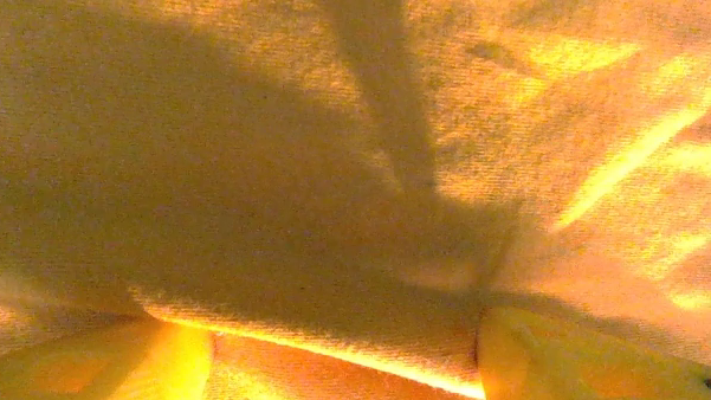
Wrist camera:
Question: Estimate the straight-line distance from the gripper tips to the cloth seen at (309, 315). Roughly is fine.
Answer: Roughly 1 cm.

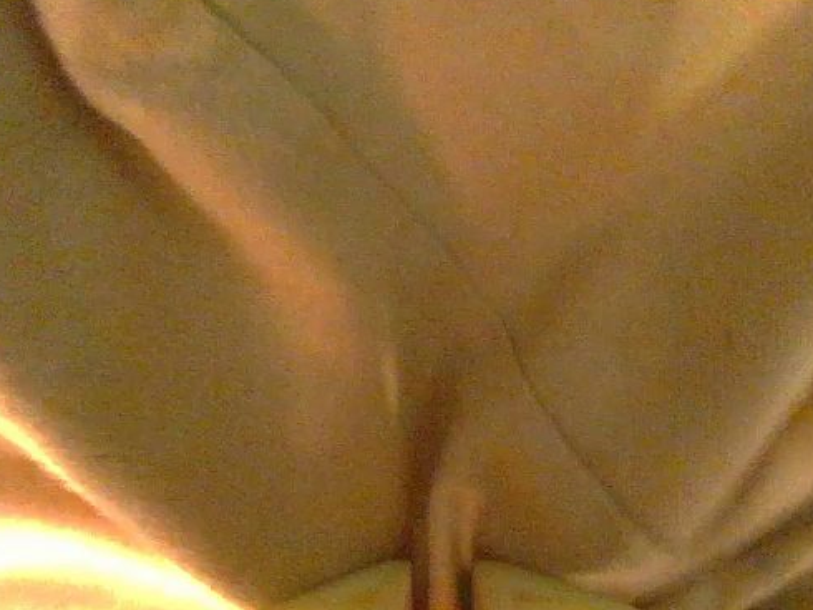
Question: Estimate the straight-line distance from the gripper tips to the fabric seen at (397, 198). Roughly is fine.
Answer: Roughly 6 cm.

